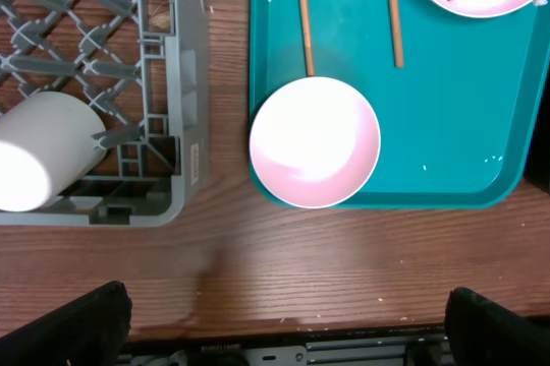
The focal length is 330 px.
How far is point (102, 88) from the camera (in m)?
0.306
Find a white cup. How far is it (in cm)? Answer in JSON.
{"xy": [29, 153], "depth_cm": 21.7}
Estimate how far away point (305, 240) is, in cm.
38.1
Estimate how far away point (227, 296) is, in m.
0.391
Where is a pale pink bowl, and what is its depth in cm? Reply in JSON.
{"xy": [315, 142], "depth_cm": 33.4}
